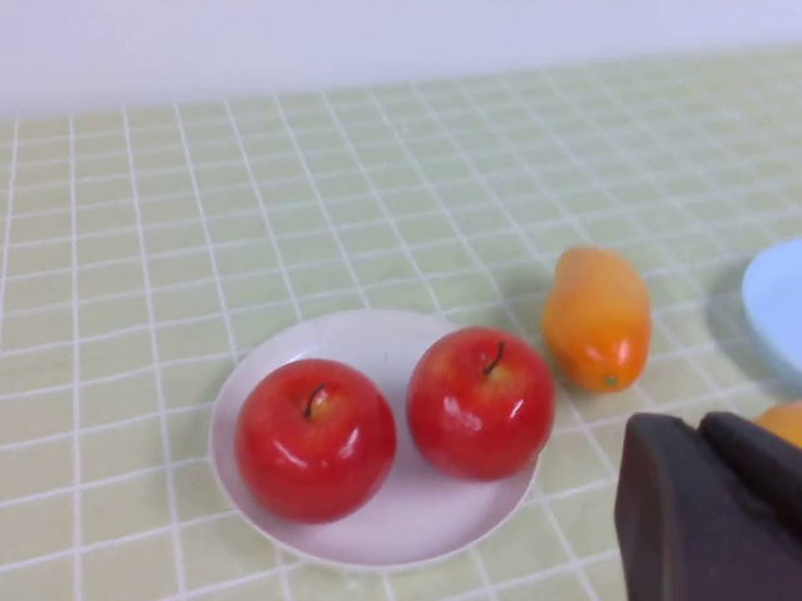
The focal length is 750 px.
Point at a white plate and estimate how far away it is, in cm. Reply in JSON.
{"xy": [424, 516], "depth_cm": 40.0}
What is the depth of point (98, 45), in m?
0.683
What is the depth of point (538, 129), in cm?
71.4
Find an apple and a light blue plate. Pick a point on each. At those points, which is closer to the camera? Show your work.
Apple: pixel (316, 425), depth ≈ 35.6 cm
Light blue plate: pixel (772, 278), depth ≈ 55.1 cm
Comparison: 35.6 < 55.1
Closer: apple
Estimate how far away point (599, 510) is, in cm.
40.6
